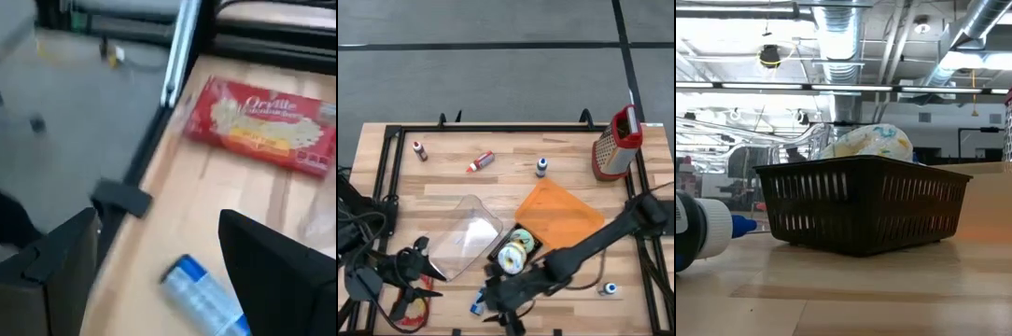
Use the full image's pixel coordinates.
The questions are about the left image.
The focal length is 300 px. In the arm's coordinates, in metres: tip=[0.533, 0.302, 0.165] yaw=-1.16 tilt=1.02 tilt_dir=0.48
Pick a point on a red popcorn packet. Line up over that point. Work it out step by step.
Red popcorn packet: at (266, 121)
Going straight down, the gripper lands at: (168, 321)
Offset right in the picture ≈ 0.124 m
Offset up in the picture ≈ 0.196 m
Picture right, in the arm's axes = (cos(yaw), sin(yaw)) = (cos(-1.16), sin(-1.16)) = (0.399, -0.917)
Picture up, in the arm's axes = (-sin(yaw), cos(yaw)) = (0.917, 0.399)
Move = offset right × picture right + offset up × picture up = 0.124 × (0.399, -0.917) + 0.196 × (0.917, 0.399) = (0.229, -0.036) m
Target = tip + move = (0.533, 0.302) + (0.229, -0.036) = (0.762, 0.266) m
Distance to move = √(0.229² + (-0.036)²) = 0.232 m
Lined up already (within 0.02 m)? 0.232 ≥ 0.02, so no
